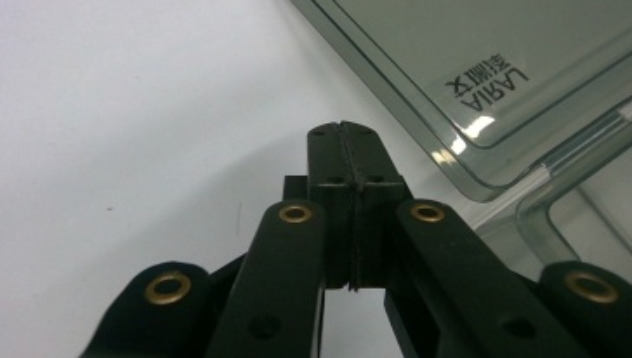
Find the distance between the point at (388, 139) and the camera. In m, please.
About 0.141m from the camera.
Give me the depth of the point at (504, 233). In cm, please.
Approximately 12.1cm.
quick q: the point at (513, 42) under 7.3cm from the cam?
nope
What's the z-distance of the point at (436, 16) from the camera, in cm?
Roughly 15.3cm from the viewpoint.
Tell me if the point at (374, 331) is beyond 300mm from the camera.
nope
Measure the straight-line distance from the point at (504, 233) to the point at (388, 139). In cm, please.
~5.0cm
